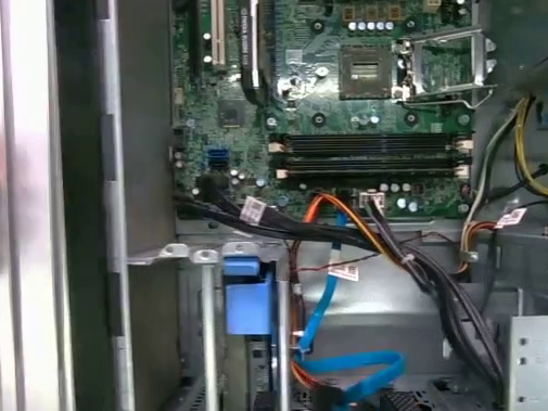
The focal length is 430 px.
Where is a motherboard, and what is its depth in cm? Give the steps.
Pixel: (335, 87)
Edge pixels: (174, 99), (475, 99)
Span in the image = 475 - 174 = 301 px
Real span: about 24.7 cm
Depth = focal length * real span / span in the image = 430 * 24.7 / 301 = 35.3 cm
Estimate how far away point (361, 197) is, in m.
0.339
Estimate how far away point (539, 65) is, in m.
0.266
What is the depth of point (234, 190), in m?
0.359
